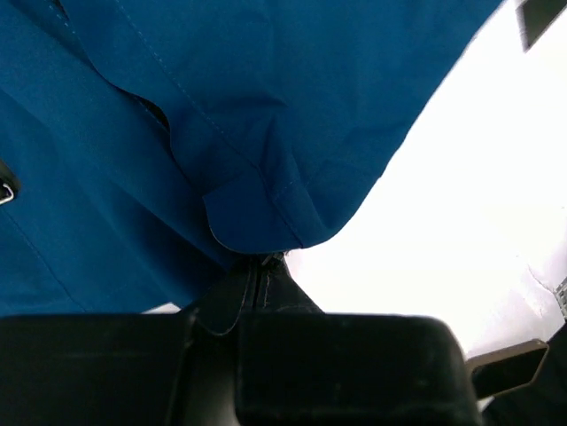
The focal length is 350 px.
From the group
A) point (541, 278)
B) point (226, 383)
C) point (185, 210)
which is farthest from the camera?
point (541, 278)

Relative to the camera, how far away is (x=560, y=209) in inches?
15.71

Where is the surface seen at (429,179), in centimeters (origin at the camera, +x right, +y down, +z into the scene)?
(12.6, -3.0, 28.6)

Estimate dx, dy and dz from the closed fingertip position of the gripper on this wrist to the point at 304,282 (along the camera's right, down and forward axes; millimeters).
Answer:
(27, 36, 127)

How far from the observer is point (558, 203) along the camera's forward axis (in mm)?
392

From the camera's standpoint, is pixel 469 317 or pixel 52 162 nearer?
pixel 52 162

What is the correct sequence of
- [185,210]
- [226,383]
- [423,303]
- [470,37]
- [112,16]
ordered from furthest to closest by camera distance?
[423,303] > [470,37] > [185,210] > [112,16] > [226,383]

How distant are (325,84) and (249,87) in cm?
4.7

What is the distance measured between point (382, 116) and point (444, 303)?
9.86 inches

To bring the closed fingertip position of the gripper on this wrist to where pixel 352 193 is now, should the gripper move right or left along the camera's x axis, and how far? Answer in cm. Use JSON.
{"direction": "right", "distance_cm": 5.6}

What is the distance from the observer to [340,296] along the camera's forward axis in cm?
30.1

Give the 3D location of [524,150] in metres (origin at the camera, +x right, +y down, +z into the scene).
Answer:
(0.233, -0.062, 0.324)

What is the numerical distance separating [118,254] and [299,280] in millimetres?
136

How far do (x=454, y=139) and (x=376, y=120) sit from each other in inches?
3.79

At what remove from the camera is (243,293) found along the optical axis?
0.09m

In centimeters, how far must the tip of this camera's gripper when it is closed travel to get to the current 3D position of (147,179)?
7.1

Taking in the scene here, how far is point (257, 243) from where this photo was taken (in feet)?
0.49

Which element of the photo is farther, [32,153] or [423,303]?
[423,303]

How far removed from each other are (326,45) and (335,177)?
77 mm

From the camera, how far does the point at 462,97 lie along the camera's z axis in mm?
264

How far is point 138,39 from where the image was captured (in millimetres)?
155

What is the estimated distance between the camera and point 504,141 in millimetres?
306

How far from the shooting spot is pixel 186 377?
0.04 meters

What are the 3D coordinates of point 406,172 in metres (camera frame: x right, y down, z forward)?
(0.101, -0.034, 0.272)

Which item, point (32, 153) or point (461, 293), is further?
point (461, 293)

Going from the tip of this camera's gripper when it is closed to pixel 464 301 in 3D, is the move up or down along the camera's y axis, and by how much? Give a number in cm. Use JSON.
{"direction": "down", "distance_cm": 8.0}

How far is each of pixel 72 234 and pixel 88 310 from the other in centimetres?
5.0
